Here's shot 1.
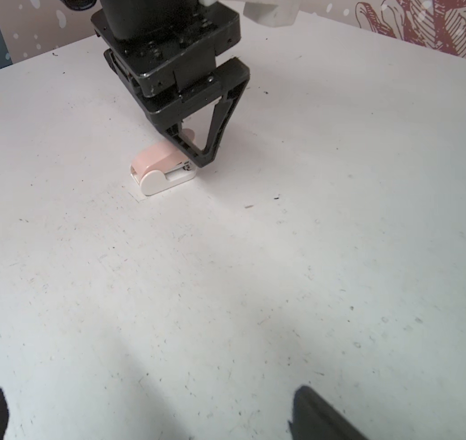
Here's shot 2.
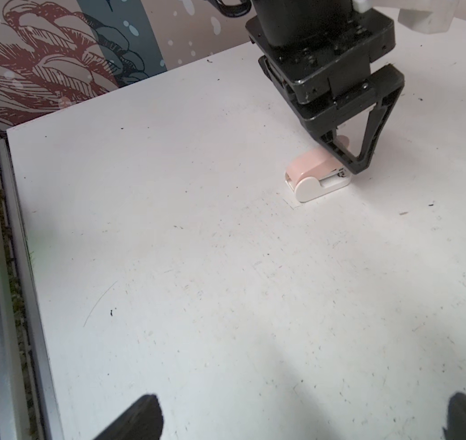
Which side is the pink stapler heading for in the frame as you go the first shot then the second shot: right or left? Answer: right
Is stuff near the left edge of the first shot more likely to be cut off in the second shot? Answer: no
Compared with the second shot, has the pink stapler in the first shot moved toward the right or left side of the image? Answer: left
